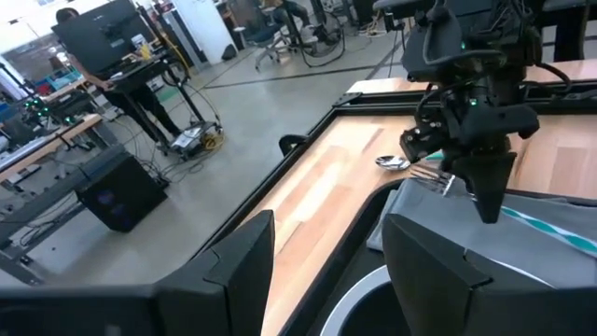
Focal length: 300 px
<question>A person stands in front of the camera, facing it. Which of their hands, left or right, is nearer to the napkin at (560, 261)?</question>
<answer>Left</answer>
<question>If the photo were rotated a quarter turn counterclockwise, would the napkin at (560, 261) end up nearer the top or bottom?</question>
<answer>Top</answer>
